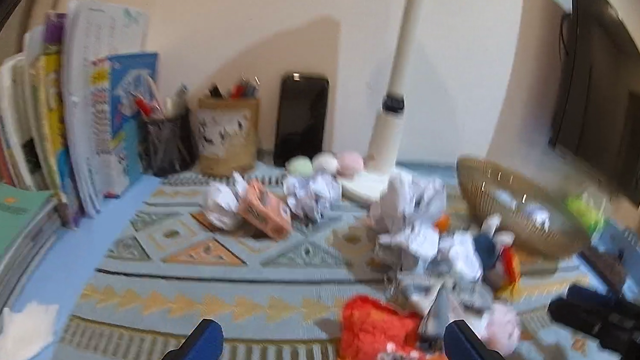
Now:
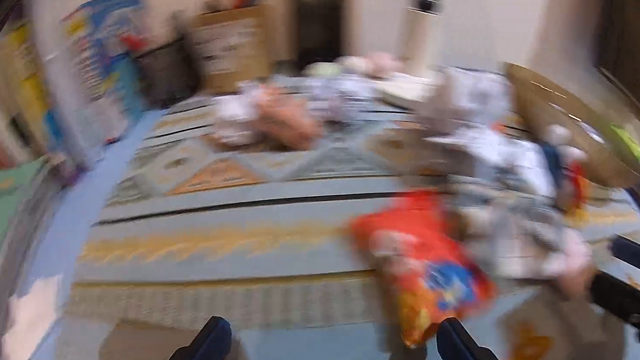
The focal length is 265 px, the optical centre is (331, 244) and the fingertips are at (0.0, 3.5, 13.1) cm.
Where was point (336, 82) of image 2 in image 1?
[309, 180]
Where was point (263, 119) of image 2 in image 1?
[246, 209]
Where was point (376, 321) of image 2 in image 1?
out of view
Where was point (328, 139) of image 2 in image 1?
[298, 232]
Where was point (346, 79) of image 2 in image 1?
[318, 177]
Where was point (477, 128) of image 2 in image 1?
[417, 228]
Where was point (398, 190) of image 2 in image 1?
[351, 279]
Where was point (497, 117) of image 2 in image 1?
[436, 217]
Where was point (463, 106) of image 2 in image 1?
[406, 212]
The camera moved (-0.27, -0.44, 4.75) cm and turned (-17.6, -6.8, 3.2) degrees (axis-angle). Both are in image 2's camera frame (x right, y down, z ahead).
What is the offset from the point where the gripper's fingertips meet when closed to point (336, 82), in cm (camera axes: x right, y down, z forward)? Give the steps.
Same point in image 1: (309, 180)
Lens distortion: too large to triangulate
Depth ≈ 21.1 cm
Right of the camera ≈ 0.4 cm
Down from the camera ≈ -14.9 cm
Offset = (right, down, depth) − fingertips = (0.4, -14.9, 21.1) − (0.0, 3.5, 13.1) = (0.4, -18.4, 8.0) cm
Between the fingers? no
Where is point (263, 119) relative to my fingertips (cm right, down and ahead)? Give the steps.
Same point in image 1: (246, 209)
Lens distortion: too large to triangulate
Depth ≈ 18.0 cm
Right of the camera ≈ -5.2 cm
Down from the camera ≈ -9.5 cm
Offset = (right, down, depth) − fingertips = (-5.2, -9.5, 18.0) − (0.0, 3.5, 13.1) = (-5.2, -13.0, 4.9) cm
Between the fingers? no
